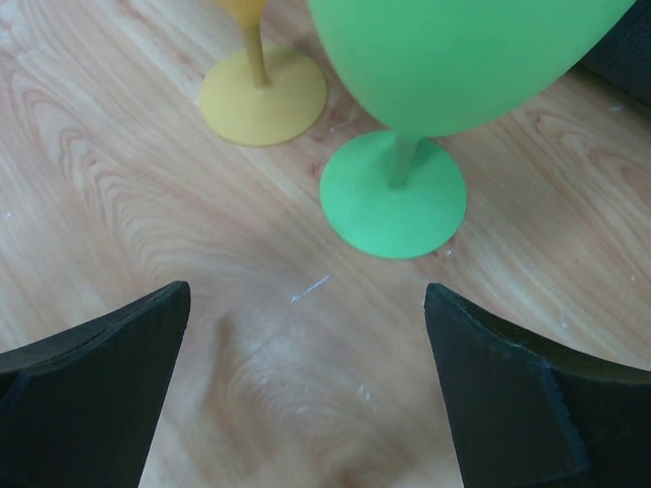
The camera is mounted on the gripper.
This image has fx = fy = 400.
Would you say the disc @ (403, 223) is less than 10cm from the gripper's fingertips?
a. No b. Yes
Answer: b. Yes
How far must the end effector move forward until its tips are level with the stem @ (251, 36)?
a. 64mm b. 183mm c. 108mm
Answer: c. 108mm
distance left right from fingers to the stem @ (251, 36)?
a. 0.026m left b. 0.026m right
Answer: a. 0.026m left
